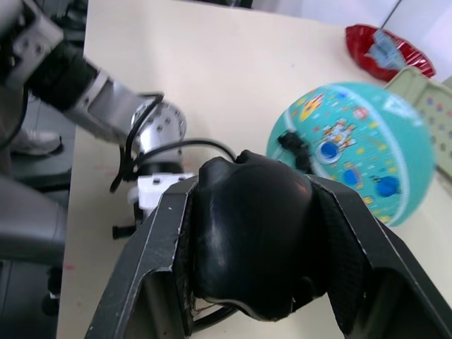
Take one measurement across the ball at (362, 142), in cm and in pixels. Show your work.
Actual span ≈ 14.9 cm
Edges: (293, 103), (430, 181)
Span in the image = √((430 − 293)² + (181 − 103)²) = 158 px
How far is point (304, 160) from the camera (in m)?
0.24
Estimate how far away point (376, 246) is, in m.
0.06
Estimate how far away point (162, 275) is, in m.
0.06
